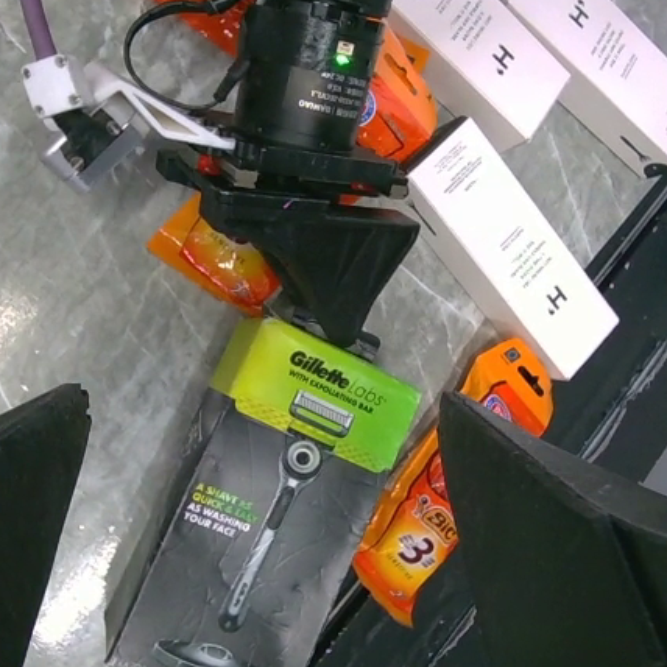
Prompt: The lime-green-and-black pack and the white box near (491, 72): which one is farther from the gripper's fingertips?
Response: white box

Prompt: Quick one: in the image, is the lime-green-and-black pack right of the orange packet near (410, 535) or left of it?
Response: left

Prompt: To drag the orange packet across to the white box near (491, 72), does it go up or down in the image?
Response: up

